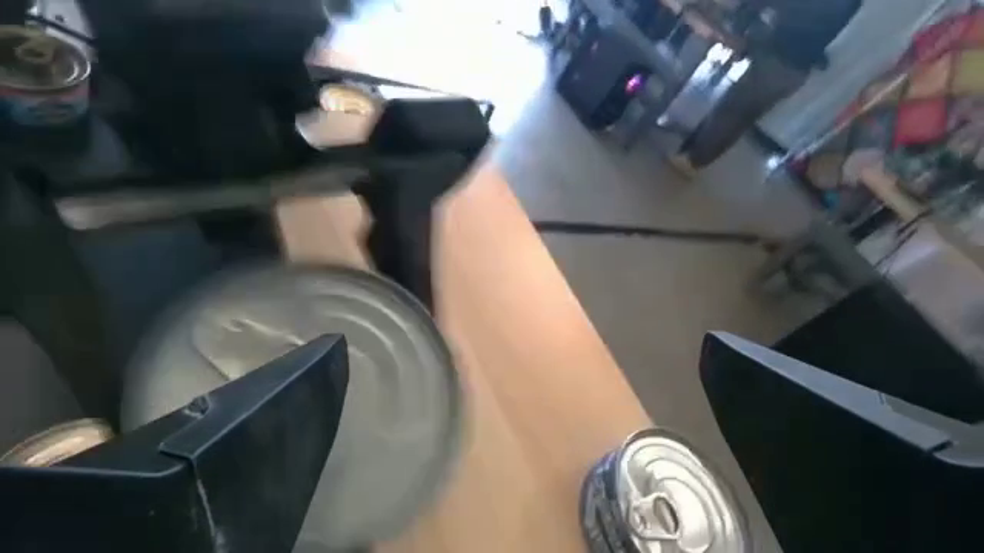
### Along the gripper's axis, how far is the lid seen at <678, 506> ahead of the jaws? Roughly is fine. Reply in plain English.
The remaining forward travel before the fingers are even with the lid seen at <678, 506> is 10 centimeters.

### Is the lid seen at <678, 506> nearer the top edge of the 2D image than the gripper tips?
No.

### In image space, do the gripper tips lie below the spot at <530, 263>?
Yes.

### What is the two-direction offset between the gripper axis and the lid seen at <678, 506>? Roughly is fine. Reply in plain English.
In the gripper's own frame, pointing the fingers straight at the lid seen at <678, 506> calls for a shift of 8 centimeters right and 14 centimeters down.

